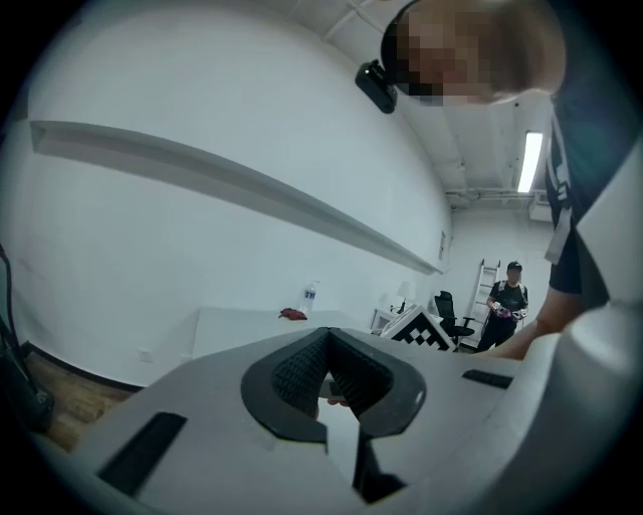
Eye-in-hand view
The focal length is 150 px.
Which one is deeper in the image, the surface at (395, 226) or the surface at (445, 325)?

The surface at (445, 325)

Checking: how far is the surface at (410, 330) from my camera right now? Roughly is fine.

About 136 millimetres

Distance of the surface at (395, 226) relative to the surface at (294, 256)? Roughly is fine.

About 944 millimetres

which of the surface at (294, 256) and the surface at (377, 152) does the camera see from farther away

The surface at (377, 152)

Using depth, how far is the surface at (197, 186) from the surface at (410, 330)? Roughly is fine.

About 858 millimetres

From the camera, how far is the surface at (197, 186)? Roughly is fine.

About 534 millimetres

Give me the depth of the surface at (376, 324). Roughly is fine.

About 1452 millimetres

